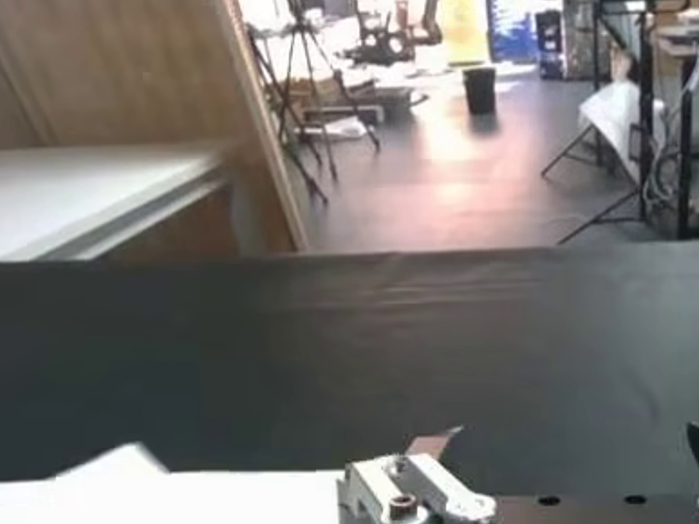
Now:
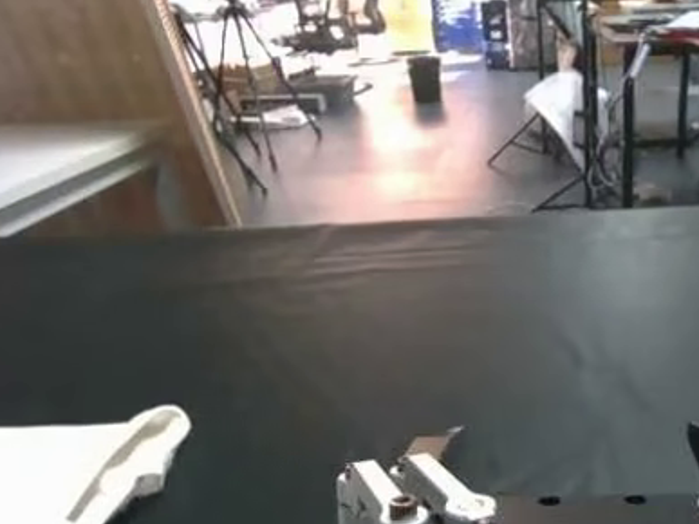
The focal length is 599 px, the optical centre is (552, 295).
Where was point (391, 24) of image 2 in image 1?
[447, 36]
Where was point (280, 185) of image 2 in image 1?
[340, 195]
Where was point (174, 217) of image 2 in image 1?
[245, 233]
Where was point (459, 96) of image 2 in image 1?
[513, 107]
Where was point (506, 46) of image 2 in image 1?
[560, 56]
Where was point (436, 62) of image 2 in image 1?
[491, 73]
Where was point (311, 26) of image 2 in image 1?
[371, 39]
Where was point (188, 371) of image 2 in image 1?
[267, 406]
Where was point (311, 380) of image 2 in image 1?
[386, 421]
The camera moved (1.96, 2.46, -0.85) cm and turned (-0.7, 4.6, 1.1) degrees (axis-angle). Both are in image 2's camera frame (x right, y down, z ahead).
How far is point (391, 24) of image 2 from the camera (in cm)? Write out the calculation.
Match in image 1: (447, 36)
Lens distortion: small
Without the rotation = (447, 36) rotated by (0.7, -4.6, -1.1) degrees = (391, 25)
Shift in y = 25 − 24 = 1 px, too small to triangulate
Depth ≈ 572.0 cm
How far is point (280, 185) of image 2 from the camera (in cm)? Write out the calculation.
Match in image 1: (340, 195)
Lens distortion: small
Without the rotation = (340, 195) rotated by (0.7, -4.6, -1.1) degrees = (282, 189)
Shift in y = 189 − 185 = 4 px, too small to triangulate
Depth ≈ 334.7 cm
